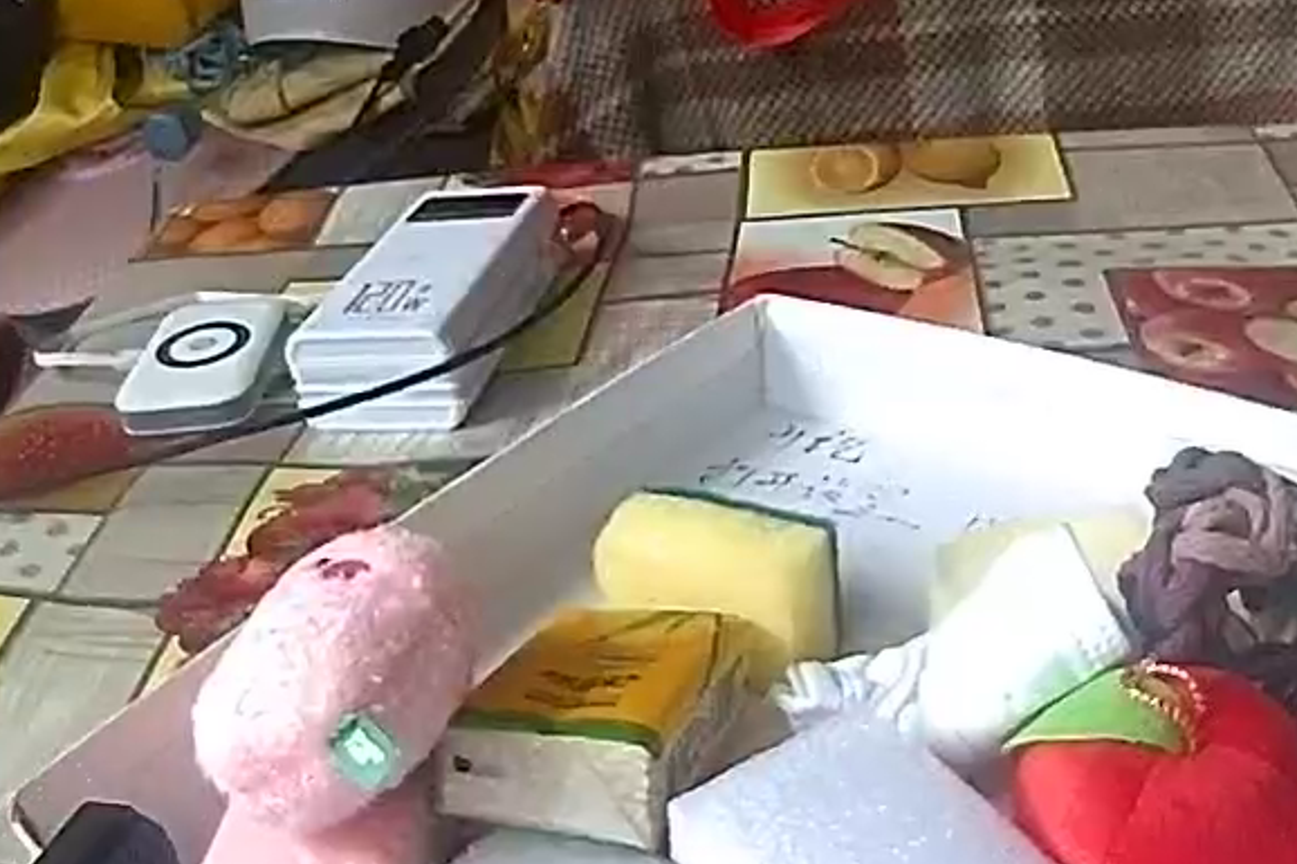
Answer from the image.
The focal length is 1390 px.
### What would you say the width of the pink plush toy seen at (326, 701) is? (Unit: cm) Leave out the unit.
5

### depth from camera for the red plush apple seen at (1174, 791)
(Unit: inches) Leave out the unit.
10

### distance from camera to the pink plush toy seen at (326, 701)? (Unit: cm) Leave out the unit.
26

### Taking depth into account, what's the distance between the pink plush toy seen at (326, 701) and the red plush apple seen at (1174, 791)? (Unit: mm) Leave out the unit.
164

